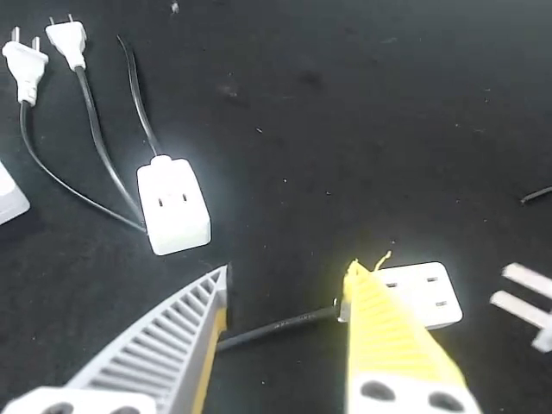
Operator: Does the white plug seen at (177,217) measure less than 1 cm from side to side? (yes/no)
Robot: No
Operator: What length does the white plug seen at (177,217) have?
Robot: 5.0 cm
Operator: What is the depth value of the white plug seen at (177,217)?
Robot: 18.7 cm
